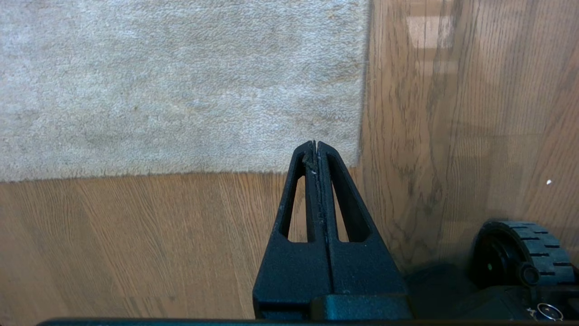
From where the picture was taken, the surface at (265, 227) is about 21.2 in away.
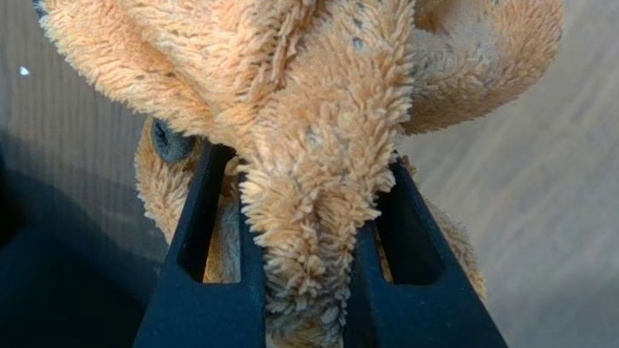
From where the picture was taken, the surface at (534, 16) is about 4.7 in away.
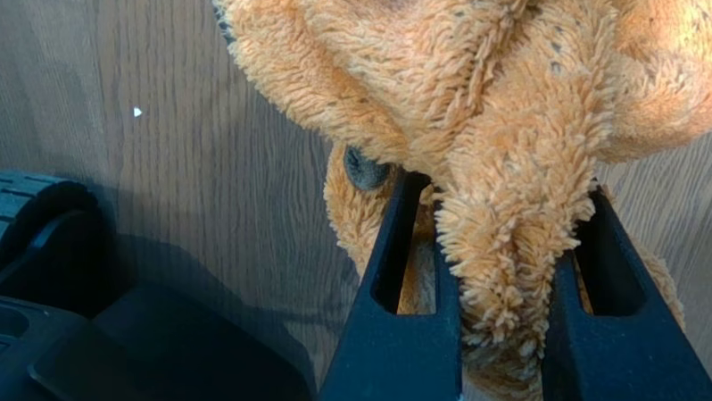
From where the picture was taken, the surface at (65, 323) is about 14.2 in away.
